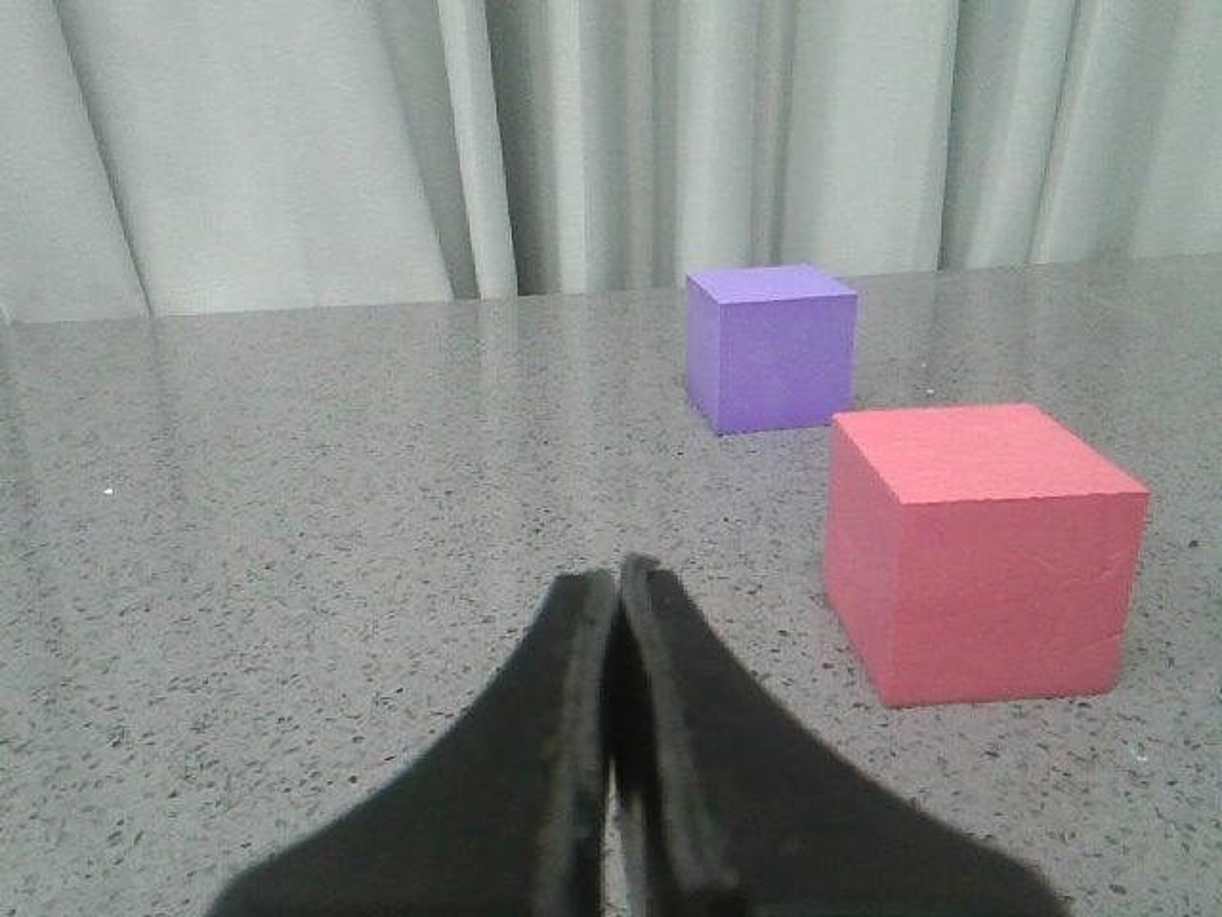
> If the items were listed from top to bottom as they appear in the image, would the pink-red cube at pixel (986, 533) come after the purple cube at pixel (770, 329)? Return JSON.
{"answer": "yes"}
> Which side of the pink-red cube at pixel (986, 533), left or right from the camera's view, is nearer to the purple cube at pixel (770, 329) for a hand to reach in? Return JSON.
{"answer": "left"}
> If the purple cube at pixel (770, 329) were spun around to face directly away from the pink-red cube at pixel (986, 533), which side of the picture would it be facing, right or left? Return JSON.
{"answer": "left"}
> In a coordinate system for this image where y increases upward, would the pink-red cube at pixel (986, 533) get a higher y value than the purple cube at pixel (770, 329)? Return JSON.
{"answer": "no"}
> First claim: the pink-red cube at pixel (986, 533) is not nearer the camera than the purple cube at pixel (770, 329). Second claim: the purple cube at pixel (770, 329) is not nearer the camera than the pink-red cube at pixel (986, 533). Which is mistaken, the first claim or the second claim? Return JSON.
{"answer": "the first claim"}
